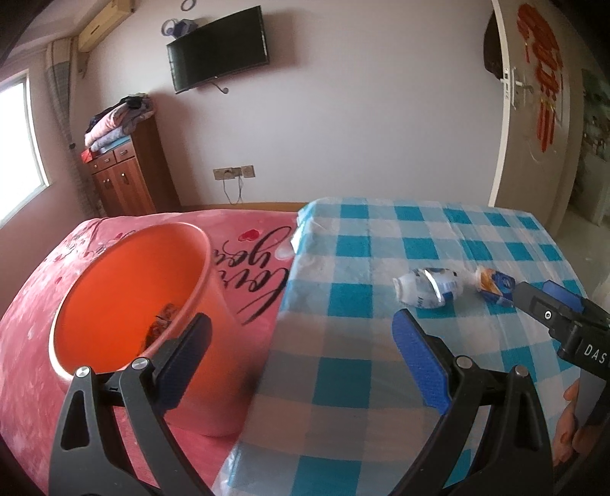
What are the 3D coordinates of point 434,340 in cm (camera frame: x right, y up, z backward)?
(5.3, -3.7, -7.8)

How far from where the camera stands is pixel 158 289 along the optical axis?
11.02 inches

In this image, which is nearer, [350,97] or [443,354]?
[443,354]

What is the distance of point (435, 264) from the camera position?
1.047 ft

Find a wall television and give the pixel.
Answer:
(217, 50)

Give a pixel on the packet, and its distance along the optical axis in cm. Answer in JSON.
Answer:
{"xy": [494, 284], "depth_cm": 24.6}

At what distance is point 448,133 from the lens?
1087 millimetres

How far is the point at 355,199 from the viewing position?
19.55 inches

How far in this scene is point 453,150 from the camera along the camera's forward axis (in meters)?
1.14

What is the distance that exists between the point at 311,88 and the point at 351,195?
749 millimetres

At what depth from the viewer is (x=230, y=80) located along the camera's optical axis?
3.857 ft

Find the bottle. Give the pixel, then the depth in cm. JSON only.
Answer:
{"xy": [429, 292], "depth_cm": 25.5}

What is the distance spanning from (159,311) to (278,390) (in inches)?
8.18

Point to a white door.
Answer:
[541,115]

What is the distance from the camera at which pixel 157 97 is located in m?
1.29

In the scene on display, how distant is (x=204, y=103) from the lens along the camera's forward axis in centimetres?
129.9

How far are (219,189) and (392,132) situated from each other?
1.32 meters

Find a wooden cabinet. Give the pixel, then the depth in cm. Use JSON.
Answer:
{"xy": [126, 176], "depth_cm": 145.1}

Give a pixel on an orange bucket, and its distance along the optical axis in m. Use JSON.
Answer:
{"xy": [130, 305], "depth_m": 0.250}

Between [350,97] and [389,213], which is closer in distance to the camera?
[389,213]

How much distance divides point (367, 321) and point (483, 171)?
61.22 inches

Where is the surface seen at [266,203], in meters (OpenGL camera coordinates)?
(-0.266, 0.346, -1.722)

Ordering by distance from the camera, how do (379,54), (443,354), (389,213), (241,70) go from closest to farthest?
(443,354) → (389,213) → (379,54) → (241,70)
